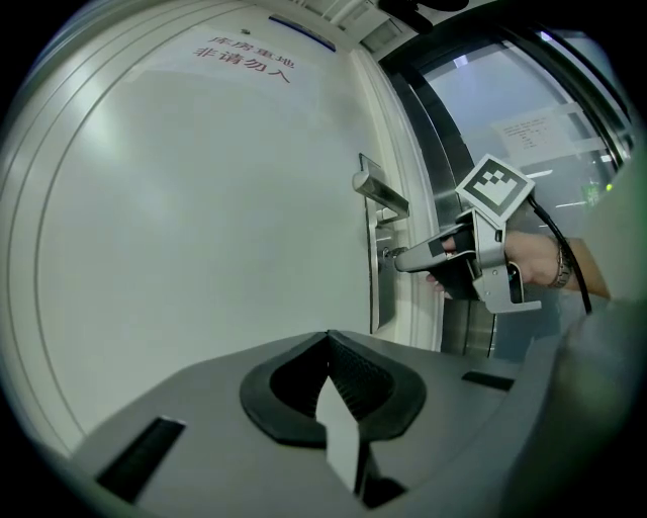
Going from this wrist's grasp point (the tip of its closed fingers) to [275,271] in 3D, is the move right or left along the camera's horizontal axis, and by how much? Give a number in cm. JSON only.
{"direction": "left", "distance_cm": 5.8}

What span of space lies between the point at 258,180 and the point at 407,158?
0.365 m

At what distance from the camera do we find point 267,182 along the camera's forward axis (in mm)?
155

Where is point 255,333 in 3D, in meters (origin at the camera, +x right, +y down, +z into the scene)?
(-0.067, 0.075, 0.134)

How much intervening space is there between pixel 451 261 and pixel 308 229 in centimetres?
17.7

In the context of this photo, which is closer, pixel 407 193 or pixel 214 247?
pixel 214 247

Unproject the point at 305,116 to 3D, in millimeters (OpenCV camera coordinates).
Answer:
(-29, -227, 194)

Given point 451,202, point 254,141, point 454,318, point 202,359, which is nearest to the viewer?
point 202,359

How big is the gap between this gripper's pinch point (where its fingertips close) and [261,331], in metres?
0.078

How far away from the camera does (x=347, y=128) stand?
9.87 inches

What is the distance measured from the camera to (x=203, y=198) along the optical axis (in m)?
0.116

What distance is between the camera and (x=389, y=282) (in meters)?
0.258

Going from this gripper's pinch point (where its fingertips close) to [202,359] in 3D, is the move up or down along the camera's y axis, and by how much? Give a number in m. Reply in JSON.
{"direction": "down", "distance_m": 0.039}

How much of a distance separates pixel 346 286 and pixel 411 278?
153 millimetres

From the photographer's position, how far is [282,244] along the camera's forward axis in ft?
0.528

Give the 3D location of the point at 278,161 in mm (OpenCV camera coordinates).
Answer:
(-55, -117, 164)

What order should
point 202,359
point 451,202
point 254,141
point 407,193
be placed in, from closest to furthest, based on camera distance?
point 202,359 < point 254,141 < point 407,193 < point 451,202

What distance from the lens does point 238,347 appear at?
4.77 inches

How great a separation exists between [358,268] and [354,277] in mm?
16

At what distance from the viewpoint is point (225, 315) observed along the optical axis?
0.394ft

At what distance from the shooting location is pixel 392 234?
0.268 metres

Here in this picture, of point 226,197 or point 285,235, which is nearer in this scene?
point 226,197

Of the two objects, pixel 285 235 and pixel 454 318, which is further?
pixel 454 318

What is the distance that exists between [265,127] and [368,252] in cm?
23.5

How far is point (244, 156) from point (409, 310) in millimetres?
357

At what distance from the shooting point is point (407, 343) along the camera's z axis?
261mm

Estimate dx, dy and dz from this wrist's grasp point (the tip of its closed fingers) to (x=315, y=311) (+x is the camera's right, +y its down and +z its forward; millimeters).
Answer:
(-17, 11, 67)
